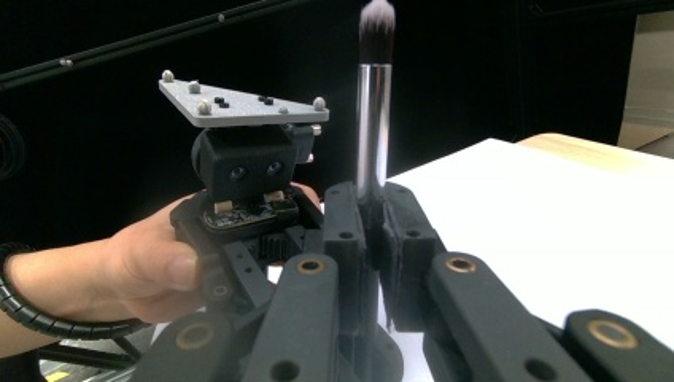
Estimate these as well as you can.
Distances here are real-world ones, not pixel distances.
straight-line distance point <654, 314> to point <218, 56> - 114.6 centimeters.
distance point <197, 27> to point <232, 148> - 106.6 centimeters.
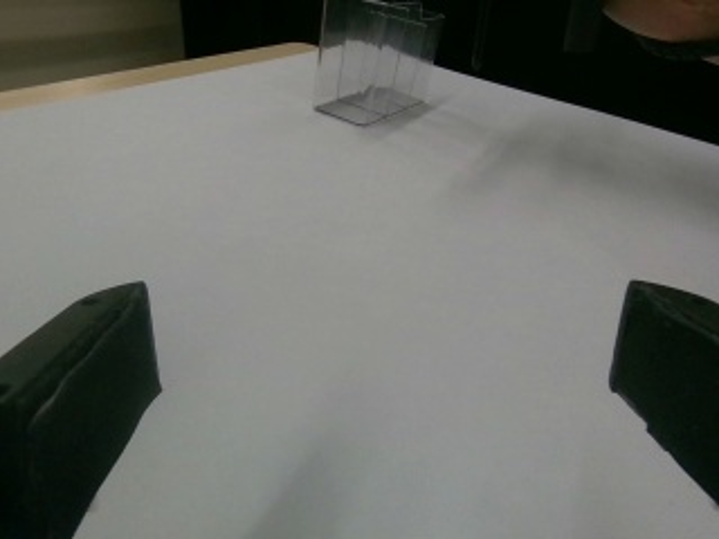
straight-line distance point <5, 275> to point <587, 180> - 41.4 centimeters.
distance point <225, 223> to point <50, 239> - 9.1 centimeters.
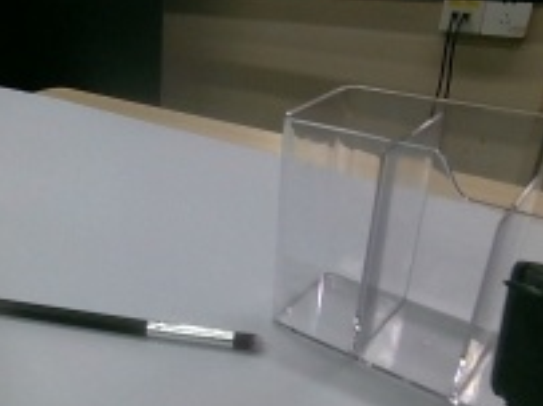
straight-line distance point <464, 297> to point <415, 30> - 136.5 centimeters.
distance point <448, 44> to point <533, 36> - 16.6 centimeters.
